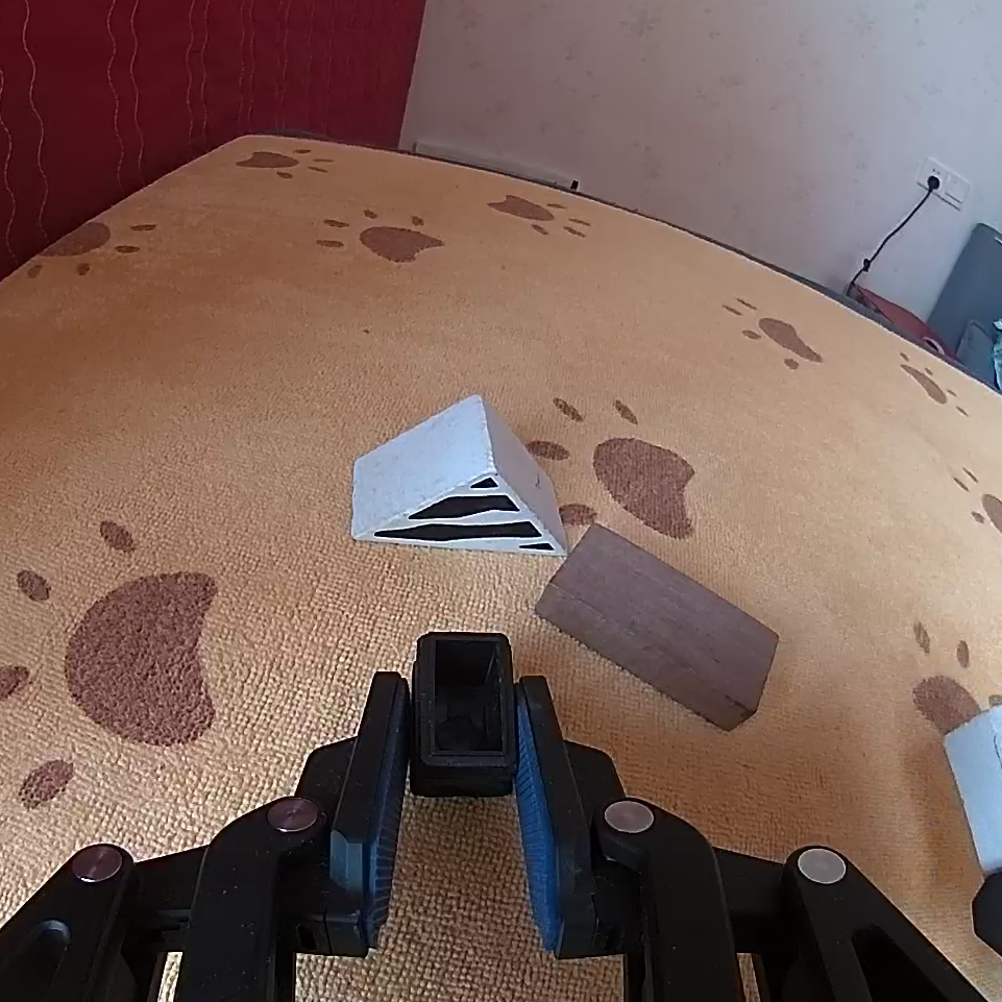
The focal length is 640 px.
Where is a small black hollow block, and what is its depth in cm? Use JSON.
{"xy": [463, 705], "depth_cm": 11.5}
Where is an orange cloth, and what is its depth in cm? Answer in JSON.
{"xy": [245, 361], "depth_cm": 20.2}
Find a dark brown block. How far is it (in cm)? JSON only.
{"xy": [657, 637], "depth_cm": 14.4}
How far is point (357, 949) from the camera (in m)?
0.066
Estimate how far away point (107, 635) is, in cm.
12.7
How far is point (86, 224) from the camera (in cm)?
25.9
